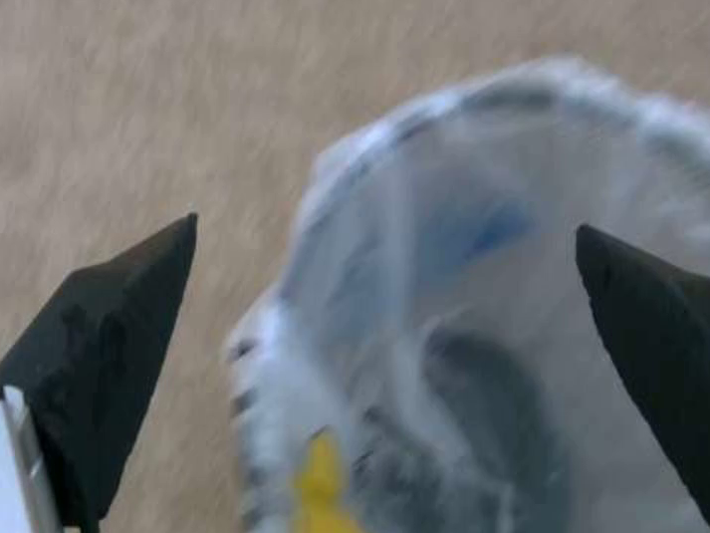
1. Which is more close to camera, pixel <175, 472> or pixel <23, 237>?
Pixel <175, 472>.
2. Please report the distance between the lens and pixel <679, 9>.
54.6 cm.
3. i need the depth for pixel <635, 53>
53.6 cm.
4. Give the 3D distance separating pixel <163, 133> and pixel <635, 53>.
54.4 cm.
5. Please estimate how far pixel <19, 55> lies from pixel <195, 90>.
25.4 cm.
6. Say whether pixel <163, 133> is located less than 40 cm from the camera that shot this.
No.
7. distance from camera to pixel <19, 55>?
61.3 cm.
